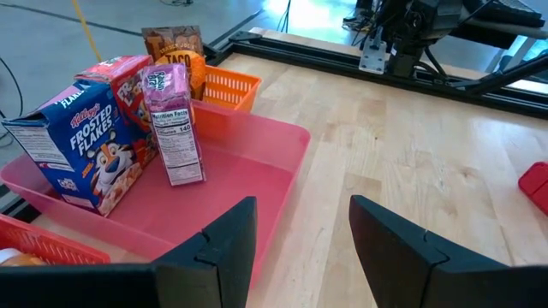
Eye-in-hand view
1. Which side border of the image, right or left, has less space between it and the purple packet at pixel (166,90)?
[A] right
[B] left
B
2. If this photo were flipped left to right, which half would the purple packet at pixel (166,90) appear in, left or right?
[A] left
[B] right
B
